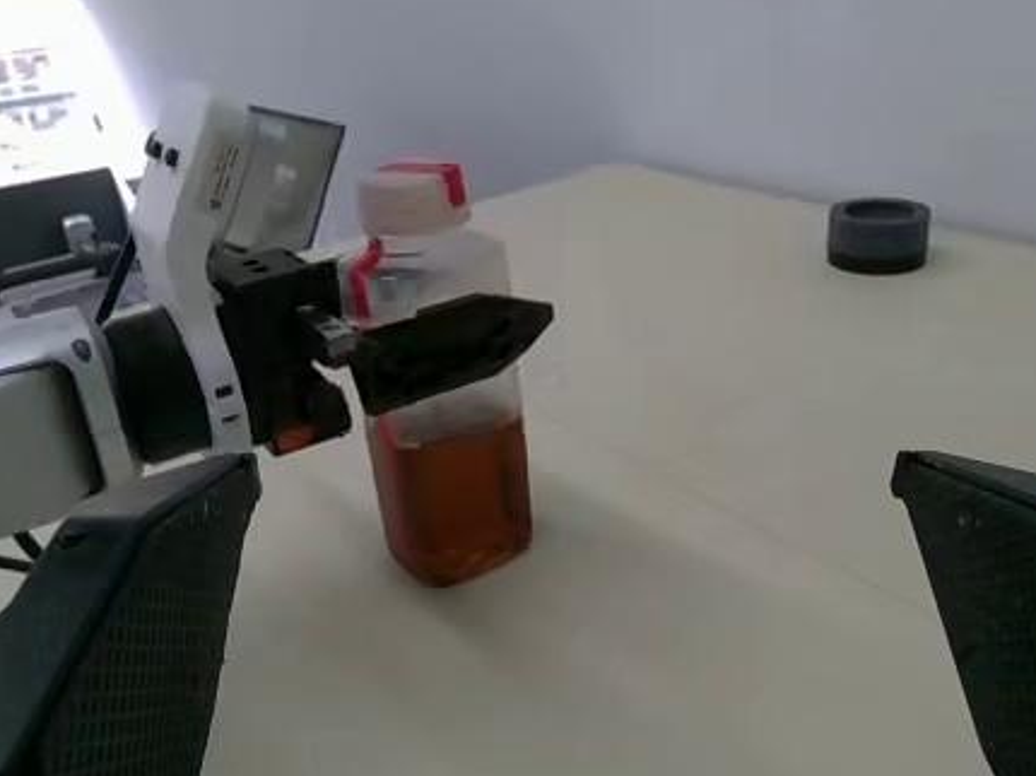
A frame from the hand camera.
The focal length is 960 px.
> Measure the cap @ (x=410, y=196) for me, longest side.
34 mm
> How far is the bottle @ (x=449, y=456) away from the cap @ (x=410, y=196)?
97 mm
> width check, the cap @ (x=410, y=196) vs 38 mm: is it wider
True or false?
false
